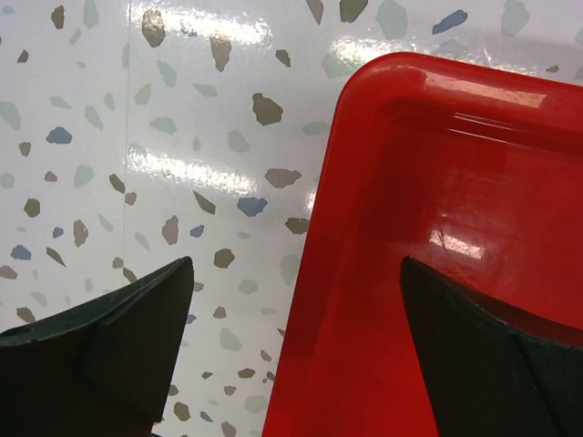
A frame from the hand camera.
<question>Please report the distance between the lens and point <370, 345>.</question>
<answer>Its depth is about 0.229 meters.</answer>
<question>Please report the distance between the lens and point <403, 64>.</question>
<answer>Its depth is about 0.109 meters.</answer>
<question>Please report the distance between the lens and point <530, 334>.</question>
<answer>Its depth is about 0.071 meters.</answer>
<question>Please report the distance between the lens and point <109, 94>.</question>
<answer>Its depth is about 0.214 meters.</answer>
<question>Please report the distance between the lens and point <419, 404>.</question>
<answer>Its depth is about 0.235 meters.</answer>
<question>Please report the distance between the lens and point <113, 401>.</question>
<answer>Its depth is about 0.086 meters.</answer>
